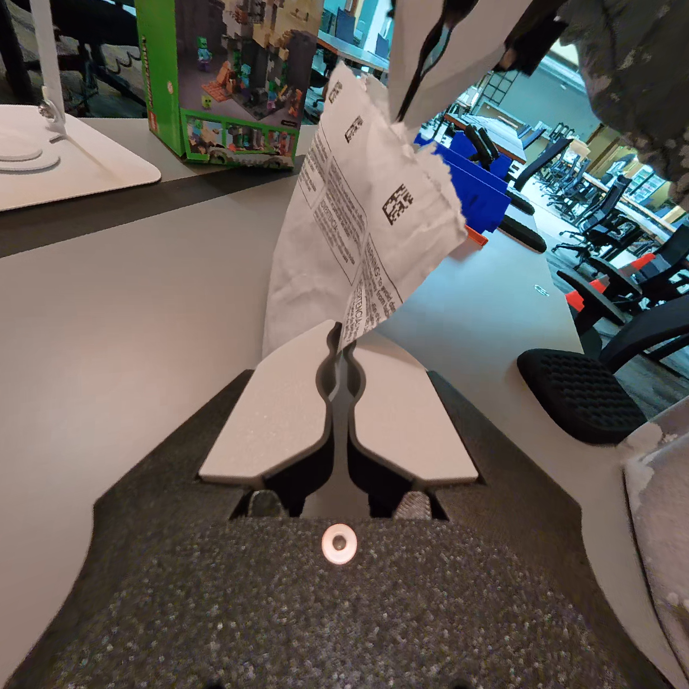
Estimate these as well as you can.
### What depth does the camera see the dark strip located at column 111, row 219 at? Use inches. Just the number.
10.6

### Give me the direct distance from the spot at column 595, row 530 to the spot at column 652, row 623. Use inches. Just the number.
2.3

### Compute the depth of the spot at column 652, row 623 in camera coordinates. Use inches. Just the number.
8.3

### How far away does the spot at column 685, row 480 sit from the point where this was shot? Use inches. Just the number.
10.1

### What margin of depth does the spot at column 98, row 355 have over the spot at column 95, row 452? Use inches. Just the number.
1.3

